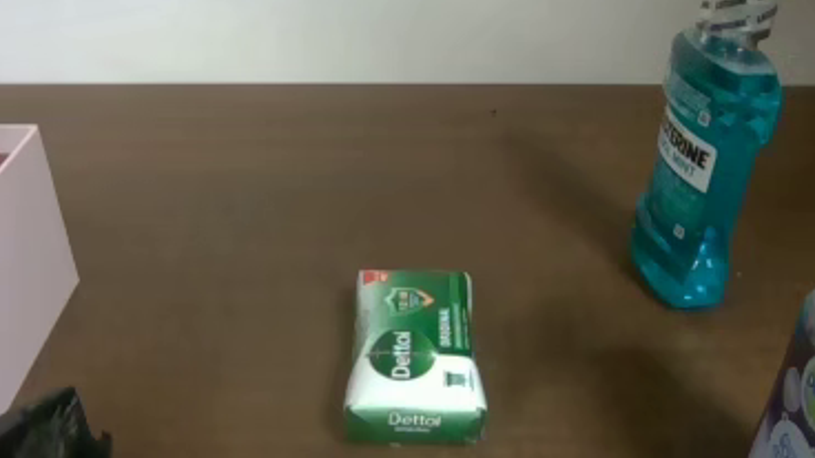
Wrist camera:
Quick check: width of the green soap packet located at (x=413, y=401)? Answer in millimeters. Approximately 50 millimeters.
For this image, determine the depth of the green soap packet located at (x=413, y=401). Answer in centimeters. Approximately 28.5 centimeters.
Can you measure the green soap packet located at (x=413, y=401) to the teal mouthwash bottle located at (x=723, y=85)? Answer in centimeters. Approximately 19.7 centimeters.
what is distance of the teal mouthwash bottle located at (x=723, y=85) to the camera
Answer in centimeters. Approximately 32.8 centimeters.
